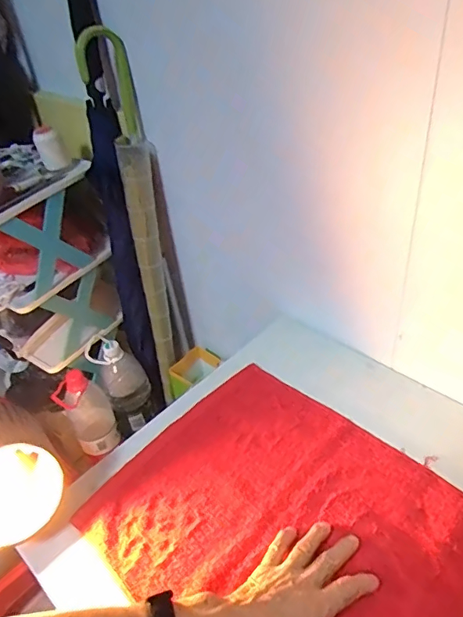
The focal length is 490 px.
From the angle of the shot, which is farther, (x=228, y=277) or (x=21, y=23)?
(x=228, y=277)

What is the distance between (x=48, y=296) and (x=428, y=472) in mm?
641

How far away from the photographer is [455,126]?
479mm

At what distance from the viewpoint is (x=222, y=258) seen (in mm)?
1098

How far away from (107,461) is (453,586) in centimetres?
39.5

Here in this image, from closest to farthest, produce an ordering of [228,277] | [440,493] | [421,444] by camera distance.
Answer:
[440,493] → [421,444] → [228,277]

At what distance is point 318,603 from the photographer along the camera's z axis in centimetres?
42.4

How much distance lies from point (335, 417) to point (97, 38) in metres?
0.613

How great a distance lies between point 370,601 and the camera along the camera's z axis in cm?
45.5

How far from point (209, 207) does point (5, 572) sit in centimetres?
75.1

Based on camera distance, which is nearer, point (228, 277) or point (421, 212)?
point (421, 212)

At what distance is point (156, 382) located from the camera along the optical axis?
101.8cm

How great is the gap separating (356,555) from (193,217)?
2.327ft

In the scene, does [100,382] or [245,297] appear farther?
[245,297]

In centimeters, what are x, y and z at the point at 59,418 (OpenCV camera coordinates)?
(-36.2, 23.1, 102.5)

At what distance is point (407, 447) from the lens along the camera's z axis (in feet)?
1.926

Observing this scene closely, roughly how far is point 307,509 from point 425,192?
367mm

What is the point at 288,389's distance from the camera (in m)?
0.662

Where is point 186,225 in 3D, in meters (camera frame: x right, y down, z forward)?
(-0.093, -0.172, 1.005)

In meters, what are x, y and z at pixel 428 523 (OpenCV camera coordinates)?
(0.204, 0.223, 0.504)

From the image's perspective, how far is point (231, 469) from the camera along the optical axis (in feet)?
1.891

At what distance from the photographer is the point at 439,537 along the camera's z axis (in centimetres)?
49.1

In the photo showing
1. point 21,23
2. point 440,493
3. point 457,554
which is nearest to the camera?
point 457,554
